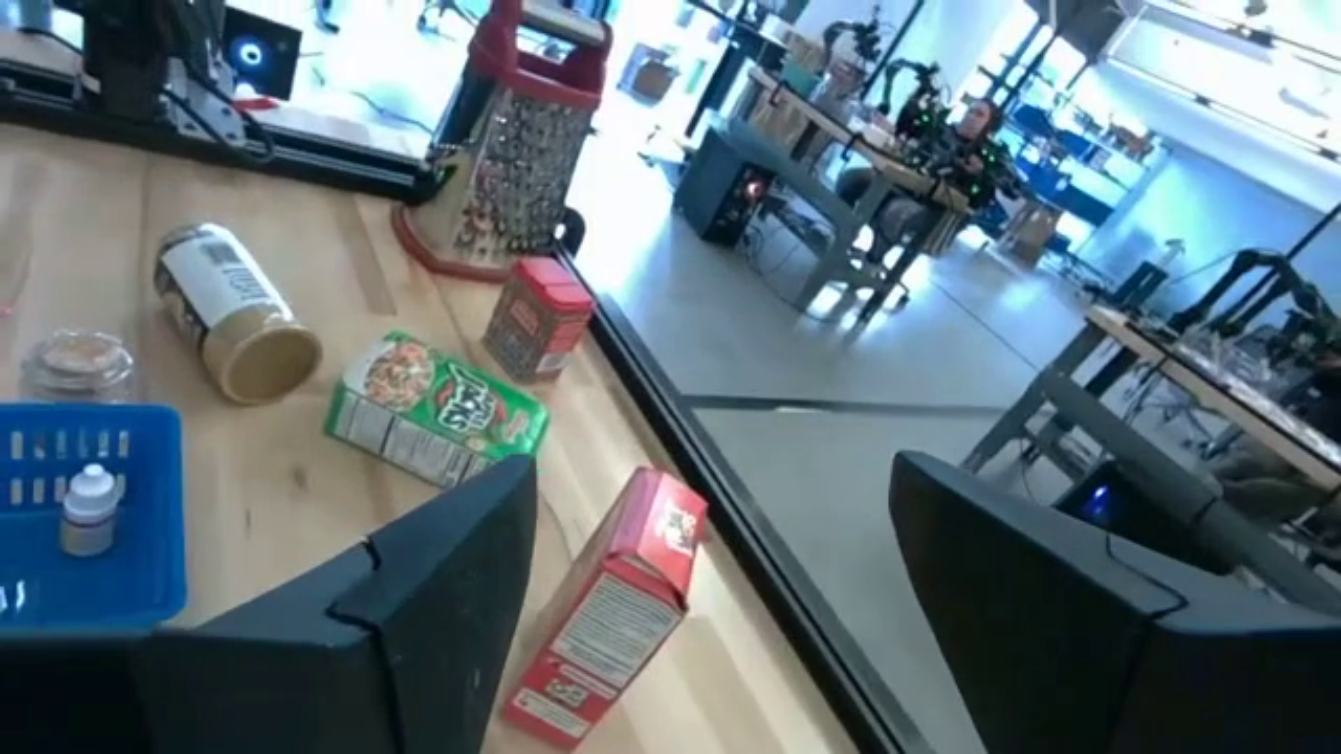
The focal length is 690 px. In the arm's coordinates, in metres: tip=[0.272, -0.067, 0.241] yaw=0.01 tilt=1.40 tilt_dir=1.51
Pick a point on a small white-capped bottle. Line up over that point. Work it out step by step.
Small white-capped bottle: at (91, 495)
Going straight down, the gripper lands: below the picture
Error right in the picture ≈ -0.186 m
Error up in the picture ≈ 0.132 m
Picture right, in the arm's axes = (cos(yaw), sin(yaw)) = (cos(0.01), sin(0.01)) = (1.000, 0.010)
Picture up, in the arm's axes = (-sin(yaw), cos(yaw)) = (-0.010, 1.000)
Move = error right × picture right + error up × picture up = -0.186 × (1.000, 0.010) + 0.132 × (-0.010, 1.000) = (-0.187, 0.130) m
Goal = tip + move = (0.272, -0.067) + (-0.187, 0.130) = (0.085, 0.063) m
Length of the move = √((-0.187)² + 0.130²) = 0.228 m
Lined up before moving (within 0.02 m)? 0.228 ≥ 0.02, so no
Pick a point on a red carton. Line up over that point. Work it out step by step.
Red carton: at (617, 608)
Going straight down, the gripper lands: below the picture
Error right in the picture ≈ 0.034 m
Error up in the picture ≈ 0.110 m
Picture right, in the arm's axes = (cos(yaw), sin(yaw)) = (cos(0.01), sin(0.01)) = (1.000, 0.010)
Picture up, in the arm's axes = (-sin(yaw), cos(yaw)) = (-0.010, 1.000)
Move = error right × picture right + error up × picture up = 0.034 × (1.000, 0.010) + 0.110 × (-0.010, 1.000) = (0.033, 0.110) m
Goal = tip + move = (0.272, -0.067) + (0.033, 0.110) = (0.305, 0.043) m
Length of the move = √(0.033² + 0.110²) = 0.115 m
Lined up before moving (within 0.02 m)? 0.115 ≥ 0.02, so no
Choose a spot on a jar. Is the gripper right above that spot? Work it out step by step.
Jar: at (76, 365)
Going straight down, the gripper lands: below the picture
Error right in the picture ≈ -0.226 m
Error up in the picture ≈ 0.184 m
Picture right, in the arm's axes = (cos(yaw), sin(yaw)) = (cos(0.01), sin(0.01)) = (1.000, 0.010)
Picture up, in the arm's axes = (-sin(yaw), cos(yaw)) = (-0.010, 1.000)
Move = error right × picture right + error up × picture up = -0.226 × (1.000, 0.010) + 0.184 × (-0.010, 1.000) = (-0.228, 0.182) m
Goal = tip + move = (0.272, -0.067) + (-0.228, 0.182) = (0.044, 0.115) m
Length of the move = √((-0.228)² + 0.182²) = 0.292 m
Lined up (within 0.02 m)? 0.292 ≥ 0.02, so no
